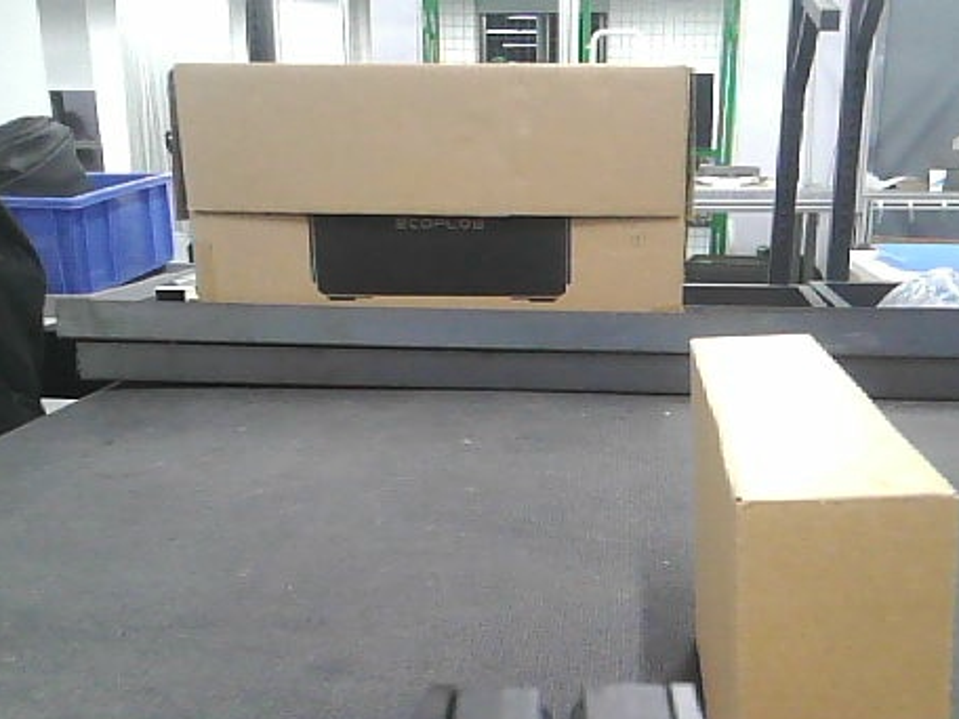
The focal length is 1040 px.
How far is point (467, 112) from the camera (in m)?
0.92
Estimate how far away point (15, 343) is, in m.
1.07
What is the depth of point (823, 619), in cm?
25.8
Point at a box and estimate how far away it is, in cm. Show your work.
Position in the image: (470, 188)
Edges: (188, 188), (688, 188)
Size in the image = 688 - 188 = 500 px
True size: about 45.5 cm
Depth = focal length * true size / size in the image = 1040 * 45.5 / 500 = 94.6 cm
